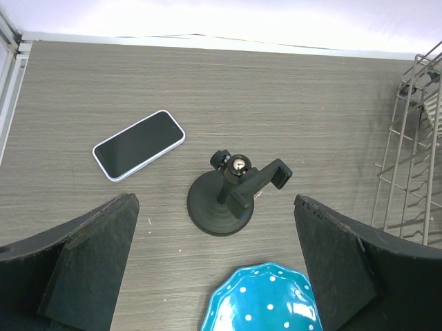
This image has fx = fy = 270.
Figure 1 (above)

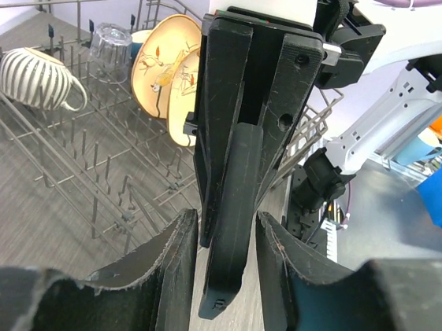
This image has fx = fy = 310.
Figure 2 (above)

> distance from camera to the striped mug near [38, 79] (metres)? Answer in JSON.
{"answer_m": 0.488}
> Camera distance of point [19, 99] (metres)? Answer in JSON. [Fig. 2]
{"answer_m": 0.496}
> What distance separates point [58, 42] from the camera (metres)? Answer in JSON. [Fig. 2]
{"answer_m": 0.749}
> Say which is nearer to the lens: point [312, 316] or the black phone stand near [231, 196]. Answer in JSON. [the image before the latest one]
{"answer": "black phone stand near [231, 196]"}
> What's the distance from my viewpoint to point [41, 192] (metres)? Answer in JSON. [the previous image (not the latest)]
{"answer_m": 0.430}
